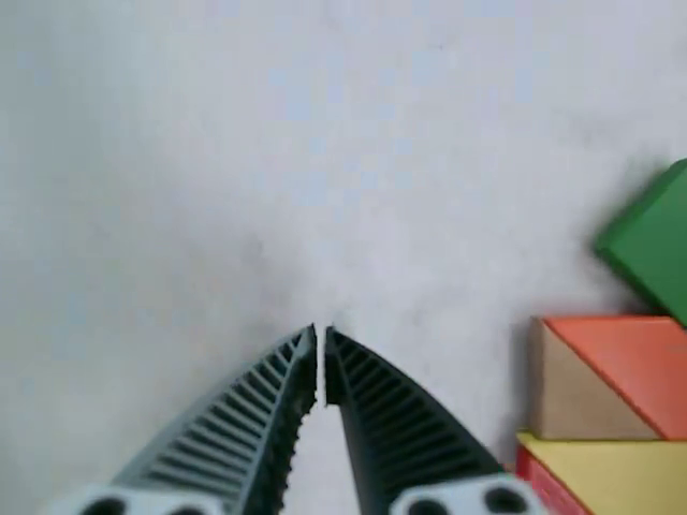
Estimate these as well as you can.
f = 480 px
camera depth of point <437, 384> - 145 mm.
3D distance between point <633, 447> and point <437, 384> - 56 mm.
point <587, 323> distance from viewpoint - 136 mm.
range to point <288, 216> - 144 mm.
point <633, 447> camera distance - 136 mm.
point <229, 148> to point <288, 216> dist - 27 mm.
